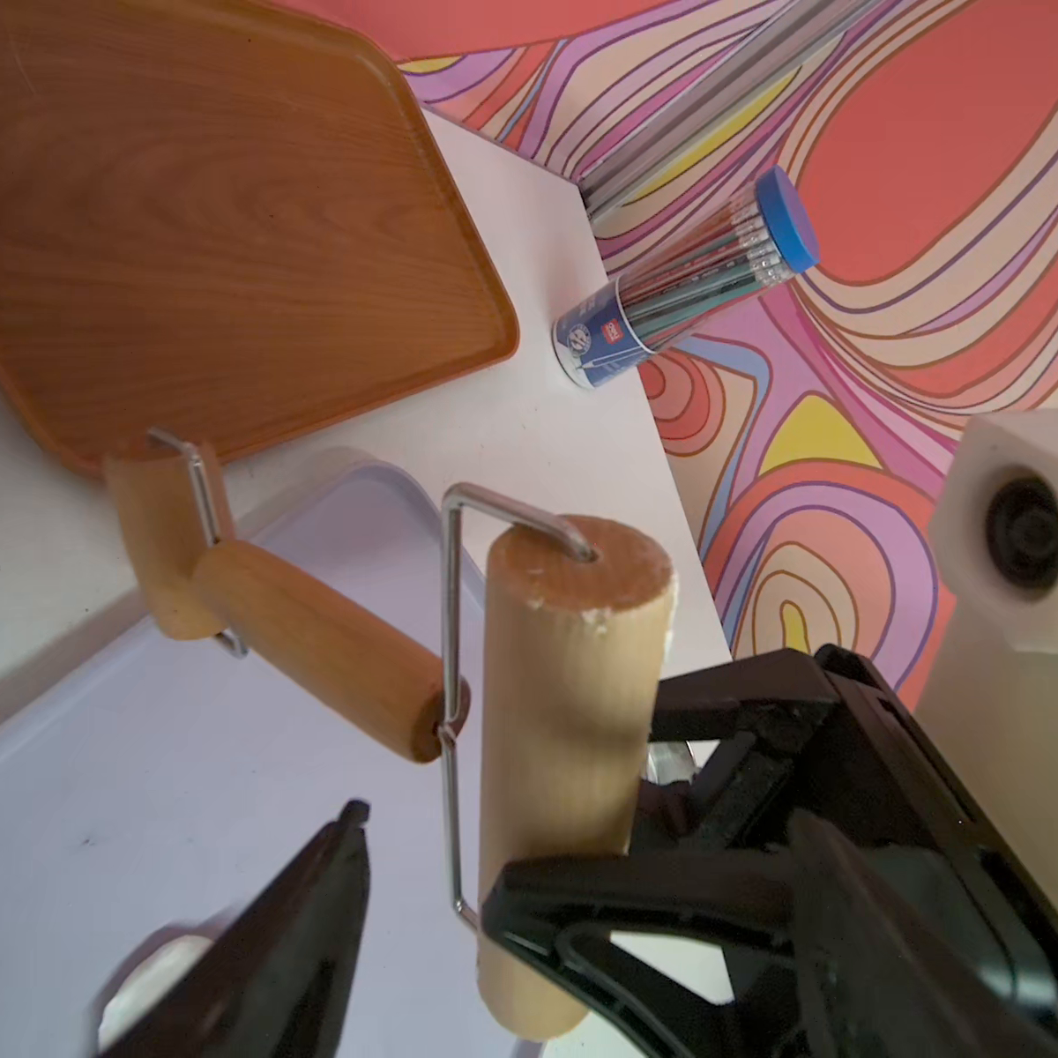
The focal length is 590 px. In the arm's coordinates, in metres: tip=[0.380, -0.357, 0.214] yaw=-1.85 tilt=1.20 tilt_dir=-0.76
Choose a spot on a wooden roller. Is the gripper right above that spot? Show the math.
Wooden roller: pixel (577, 619)
Going straight down, the gripper lands at: (142, 865)
Gap right in the picture ≈ -0.010 m, ignoring height (the point only appears right of the landing spot because of the viewpoint)
Gap up in the picture ≈ 0.032 m
Picture right, in the arm's axes = (cos(yaw), sin(yaw)) = (cos(-1.85), sin(-1.85)) = (-0.276, -0.961)
Picture up, in the arm's axes = (-sin(yaw), cos(yaw)) = (0.961, -0.276)
Move = gap right * picture right + gap up * picture up = -0.010 * (-0.276, -0.961) + 0.032 * (0.961, -0.276) = (0.034, 0.001) m
New position = tip + move = (0.380, -0.357) + (0.034, 0.001) = (0.414, -0.356) m
Length of the move = sqrt(0.034^2 + 0.001^2) = 0.034 m
Lined up (within 0.02 m)? 0.034 >= 0.02, so no
